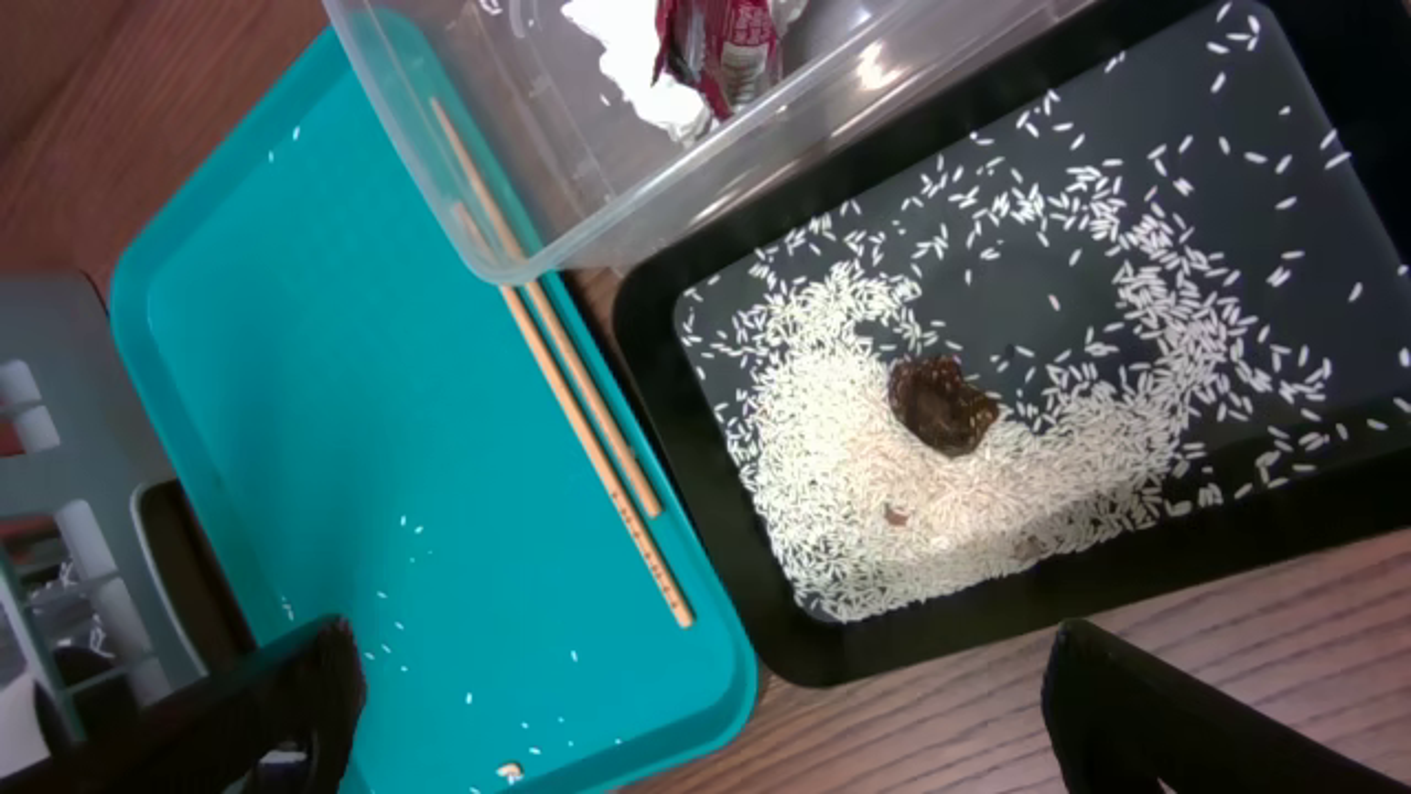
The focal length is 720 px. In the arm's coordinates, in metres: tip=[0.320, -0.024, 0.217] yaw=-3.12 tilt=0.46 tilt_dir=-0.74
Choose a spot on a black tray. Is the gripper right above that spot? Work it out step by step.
Black tray: at (1345, 506)
Spot straight below the gripper: (880, 420)
Offset right in the image ≈ 0.154 m
Offset up in the image ≈ -0.017 m
Image right, in the arm's axes = (cos(yaw), sin(yaw)) = (cos(-3.12), sin(-3.12)) = (-1.000, -0.022)
Image up, in the arm's axes = (-sin(yaw), cos(yaw)) = (0.022, -1.000)
Move = offset right · image right + offset up · image up = 0.154 · (-1.000, -0.022) + (-0.017) · (0.022, -1.000) = (-0.154, 0.014) m
Target = tip + move = (0.320, -0.024) + (-0.154, 0.014) = (0.166, -0.010) m
Distance to move = √((-0.154)² + 0.014²) = 0.155 m
Lined up (within 0.02 m)? 0.155 ≥ 0.02, so no
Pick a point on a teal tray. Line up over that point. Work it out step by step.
Teal tray: at (404, 508)
Spot straight below the gripper: (880, 420)
Offset right in the image ≈ -0.258 m
Offset up in the image ≈ -0.064 m
Image right, in the arm's axes = (cos(yaw), sin(yaw)) = (cos(-3.12), sin(-3.12)) = (-1.000, -0.022)
Image up, in the arm's axes = (-sin(yaw), cos(yaw)) = (0.022, -1.000)
Move = offset right · image right + offset up · image up = -0.258 · (-1.000, -0.022) + (-0.064) · (0.022, -1.000) = (0.257, 0.070) m
Target = tip + move = (0.320, -0.024) + (0.257, 0.070) = (0.577, 0.046) m
Distance to move = √(0.257² + 0.070²) = 0.266 m
Lined up before moving (within 0.02 m)? 0.266 ≥ 0.02, so no
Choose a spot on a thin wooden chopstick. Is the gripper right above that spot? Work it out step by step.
Thin wooden chopstick: at (561, 340)
Spot straight below the gripper: (880, 420)
Offset right in the image ≈ -0.150 m
Offset up in the image ≈ 0.031 m
Image right, in the arm's axes = (cos(yaw), sin(yaw)) = (cos(-3.12), sin(-3.12)) = (-1.000, -0.022)
Image up, in the arm's axes = (-sin(yaw), cos(yaw)) = (0.022, -1.000)
Move = offset right · image right + offset up · image up = -0.150 · (-1.000, -0.022) + 0.031 · (0.022, -1.000) = (0.151, -0.028) m
Target = tip + move = (0.320, -0.024) + (0.151, -0.028) = (0.471, -0.052) m
Distance to move = √(0.151² + (-0.028)²) = 0.154 m
Lined up (within 0.02 m)? 0.154 ≥ 0.02, so no
